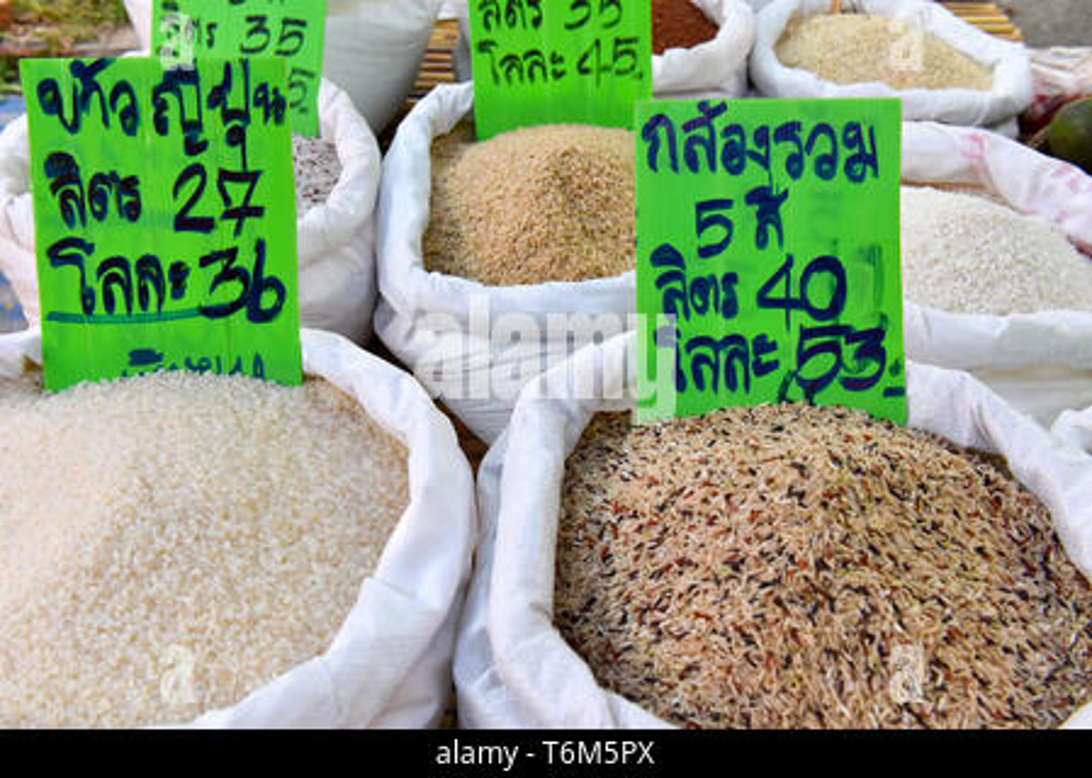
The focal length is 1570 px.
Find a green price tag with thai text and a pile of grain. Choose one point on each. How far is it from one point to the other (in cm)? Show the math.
Green price tag with thai text: at (164, 217), depth ≈ 141.8 cm
Pile of grain: at (876, 54), depth ≈ 209.6 cm
Gap in the image plane ≈ 84.0 cm
Depth gap = 209.6 - 141.8 = 67.8 cm
Distance = √(gap in the image plane² + depth gap²) = √(84.0² + 67.8²) = 107.9 cm
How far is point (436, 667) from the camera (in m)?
1.272
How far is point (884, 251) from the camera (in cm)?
138.1
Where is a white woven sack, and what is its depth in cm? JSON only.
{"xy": [460, 302], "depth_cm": 155.6}
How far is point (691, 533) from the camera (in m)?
1.298
